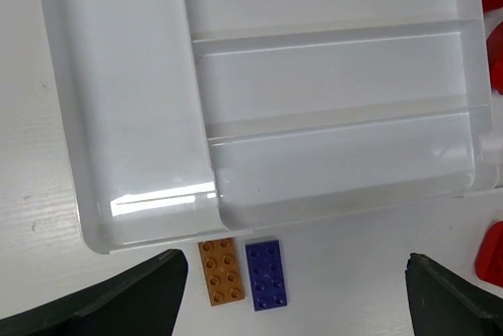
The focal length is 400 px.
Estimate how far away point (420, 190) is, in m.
0.399
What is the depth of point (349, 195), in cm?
38.7
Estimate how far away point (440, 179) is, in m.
0.403
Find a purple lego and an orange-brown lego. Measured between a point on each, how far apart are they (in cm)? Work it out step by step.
Purple lego: pixel (263, 255), depth: about 37.2 cm
Orange-brown lego: pixel (222, 275), depth: about 36.6 cm
Difference in the image plane: about 4.1 cm
Depth difference = 37.2 - 36.6 = 0.6 cm
Distance = sqrt(difference in the image plane^2 + depth difference^2) = sqrt(4.1^2 + 0.6^2) = 4.1 cm
